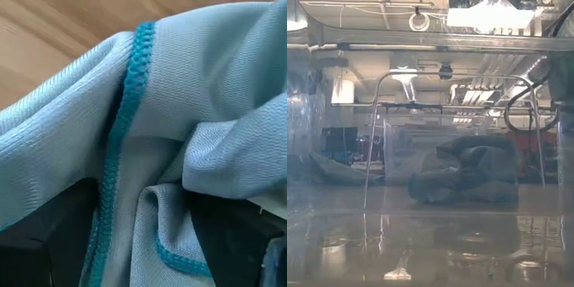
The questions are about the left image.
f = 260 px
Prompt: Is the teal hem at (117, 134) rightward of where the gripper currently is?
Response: no

